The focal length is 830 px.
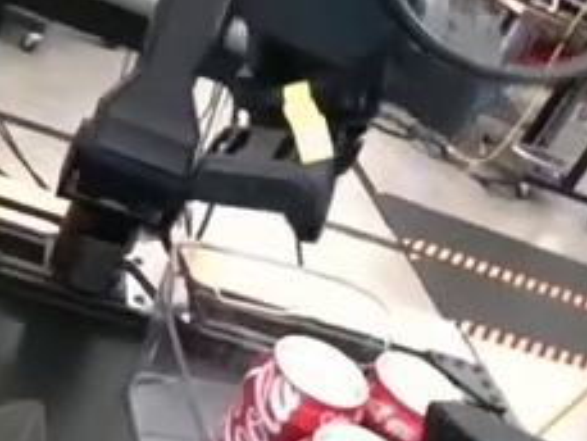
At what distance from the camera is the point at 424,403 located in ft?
1.509

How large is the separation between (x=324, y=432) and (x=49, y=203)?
385mm

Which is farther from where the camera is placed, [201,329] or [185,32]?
[201,329]

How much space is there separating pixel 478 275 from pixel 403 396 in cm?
313.7

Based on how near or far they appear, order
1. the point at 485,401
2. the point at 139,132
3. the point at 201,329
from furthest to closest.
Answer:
the point at 485,401 → the point at 201,329 → the point at 139,132

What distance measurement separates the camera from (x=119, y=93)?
1.780 ft

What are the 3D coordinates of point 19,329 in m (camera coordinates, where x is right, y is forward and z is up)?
(-0.191, 0.556, -0.076)

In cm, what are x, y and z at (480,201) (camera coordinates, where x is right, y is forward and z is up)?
(91.2, 438.0, 8.3)

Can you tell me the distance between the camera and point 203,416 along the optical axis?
1.852ft

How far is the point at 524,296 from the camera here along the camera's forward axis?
11.661ft

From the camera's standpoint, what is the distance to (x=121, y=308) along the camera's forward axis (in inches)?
24.07

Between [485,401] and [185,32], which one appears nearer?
[185,32]

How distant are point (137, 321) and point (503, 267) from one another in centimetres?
328.0

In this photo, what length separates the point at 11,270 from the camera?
583 millimetres

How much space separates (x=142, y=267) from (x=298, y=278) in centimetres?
21.4

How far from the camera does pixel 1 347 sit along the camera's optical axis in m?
0.531

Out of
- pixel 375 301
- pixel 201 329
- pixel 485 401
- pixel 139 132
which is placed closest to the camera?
pixel 139 132

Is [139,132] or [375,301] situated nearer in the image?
[139,132]

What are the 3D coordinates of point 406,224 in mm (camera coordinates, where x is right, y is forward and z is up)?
(457, 3626, -25)

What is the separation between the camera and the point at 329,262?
2.973 meters

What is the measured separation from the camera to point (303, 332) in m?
0.712

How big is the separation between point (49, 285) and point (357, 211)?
2.966m

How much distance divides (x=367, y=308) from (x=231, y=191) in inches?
18.24
